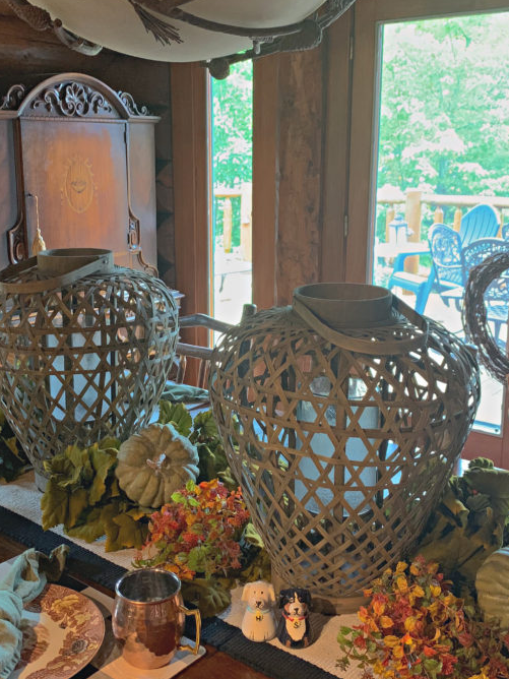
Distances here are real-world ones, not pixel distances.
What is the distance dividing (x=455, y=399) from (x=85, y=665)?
1.79ft

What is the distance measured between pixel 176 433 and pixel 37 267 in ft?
1.31

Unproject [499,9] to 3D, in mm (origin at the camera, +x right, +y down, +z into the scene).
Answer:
(820, -1105, 2660)

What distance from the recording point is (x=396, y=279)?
3.12m

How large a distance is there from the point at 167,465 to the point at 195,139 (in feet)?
8.46

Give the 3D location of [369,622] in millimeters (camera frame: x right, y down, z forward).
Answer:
(130, 321, 907)

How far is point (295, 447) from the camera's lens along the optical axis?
985 millimetres

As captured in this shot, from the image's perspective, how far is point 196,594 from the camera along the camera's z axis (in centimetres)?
105

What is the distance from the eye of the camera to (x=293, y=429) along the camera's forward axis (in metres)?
0.95

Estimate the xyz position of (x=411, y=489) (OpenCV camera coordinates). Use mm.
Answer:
(191, 182, 969)

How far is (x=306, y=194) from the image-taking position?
10.5 feet

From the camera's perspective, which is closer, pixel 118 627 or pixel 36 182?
pixel 118 627

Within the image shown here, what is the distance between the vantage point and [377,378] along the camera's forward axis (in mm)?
935

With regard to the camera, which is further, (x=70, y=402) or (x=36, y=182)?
(x=36, y=182)

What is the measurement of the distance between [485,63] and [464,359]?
6.69 ft

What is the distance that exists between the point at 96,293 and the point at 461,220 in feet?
6.36

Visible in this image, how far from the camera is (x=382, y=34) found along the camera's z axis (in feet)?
9.69

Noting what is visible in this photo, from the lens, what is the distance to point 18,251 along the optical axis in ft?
9.89

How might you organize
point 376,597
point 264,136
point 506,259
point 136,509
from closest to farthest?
point 376,597
point 136,509
point 506,259
point 264,136

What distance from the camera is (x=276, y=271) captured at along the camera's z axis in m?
3.36

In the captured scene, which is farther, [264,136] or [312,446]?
[264,136]

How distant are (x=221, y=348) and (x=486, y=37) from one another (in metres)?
2.13

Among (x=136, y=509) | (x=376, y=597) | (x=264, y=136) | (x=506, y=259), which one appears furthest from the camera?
(x=264, y=136)
